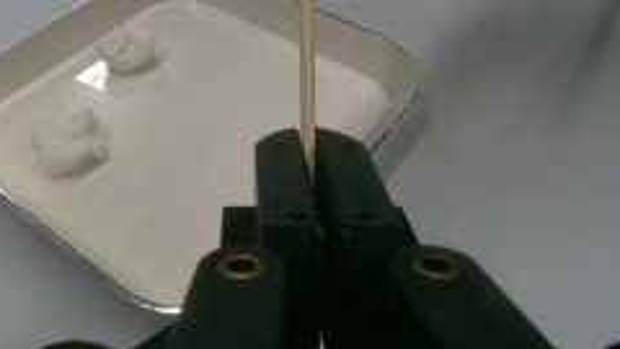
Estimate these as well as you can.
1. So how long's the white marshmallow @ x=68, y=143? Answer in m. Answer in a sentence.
Taking its longest dimension, the white marshmallow @ x=68, y=143 measures about 0.025 m.
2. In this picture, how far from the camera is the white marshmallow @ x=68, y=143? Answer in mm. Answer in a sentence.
The estimated depth of the white marshmallow @ x=68, y=143 from the camera is 204 mm.
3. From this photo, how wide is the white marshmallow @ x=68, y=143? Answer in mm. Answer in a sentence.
The width across the white marshmallow @ x=68, y=143 works out to 16 mm.
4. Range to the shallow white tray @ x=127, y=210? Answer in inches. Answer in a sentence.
Seen from the camera, the shallow white tray @ x=127, y=210 lies at a depth of 7.8 in.
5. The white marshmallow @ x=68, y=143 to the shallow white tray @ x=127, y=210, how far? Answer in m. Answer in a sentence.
The distance of the white marshmallow @ x=68, y=143 from the shallow white tray @ x=127, y=210 is about 0.034 m.
